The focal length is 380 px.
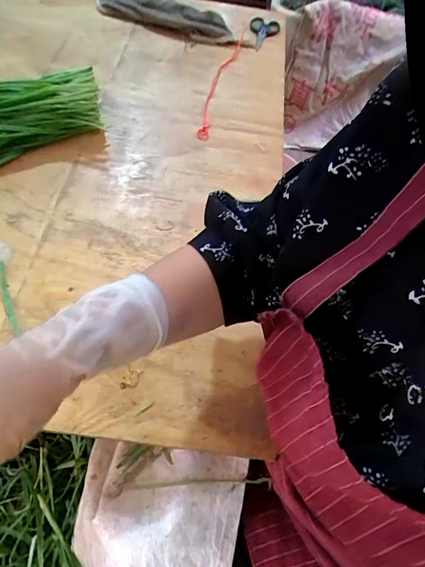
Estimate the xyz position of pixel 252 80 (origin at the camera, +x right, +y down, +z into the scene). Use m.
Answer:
(0.077, -0.395, 0.733)

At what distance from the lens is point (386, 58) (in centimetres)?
131.8

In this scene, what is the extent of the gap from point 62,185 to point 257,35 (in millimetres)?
585

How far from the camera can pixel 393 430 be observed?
23.2 cm

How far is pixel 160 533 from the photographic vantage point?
371 mm

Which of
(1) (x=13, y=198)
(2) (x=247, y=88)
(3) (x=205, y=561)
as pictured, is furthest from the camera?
(2) (x=247, y=88)

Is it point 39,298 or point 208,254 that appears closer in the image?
point 208,254

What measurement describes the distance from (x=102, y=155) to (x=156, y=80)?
0.229 meters

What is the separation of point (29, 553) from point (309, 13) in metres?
1.590

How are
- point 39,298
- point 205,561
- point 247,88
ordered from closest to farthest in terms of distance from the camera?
point 205,561
point 39,298
point 247,88

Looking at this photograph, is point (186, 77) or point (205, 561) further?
point (186, 77)

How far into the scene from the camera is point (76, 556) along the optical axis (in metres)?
0.506

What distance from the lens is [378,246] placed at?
0.750ft

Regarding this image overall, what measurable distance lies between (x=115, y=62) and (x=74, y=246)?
0.451 meters

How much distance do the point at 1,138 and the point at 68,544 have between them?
1.934ft

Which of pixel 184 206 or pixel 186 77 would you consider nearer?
pixel 184 206

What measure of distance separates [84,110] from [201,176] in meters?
0.205

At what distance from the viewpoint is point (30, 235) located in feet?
1.596

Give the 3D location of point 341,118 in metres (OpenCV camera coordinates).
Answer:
(0.509, -0.649, 1.486)

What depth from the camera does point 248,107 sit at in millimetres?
688

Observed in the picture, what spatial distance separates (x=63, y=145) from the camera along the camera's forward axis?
571 mm

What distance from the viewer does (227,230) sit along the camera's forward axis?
1.025 ft

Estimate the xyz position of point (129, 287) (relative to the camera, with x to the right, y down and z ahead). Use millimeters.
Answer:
(-58, 3, 262)
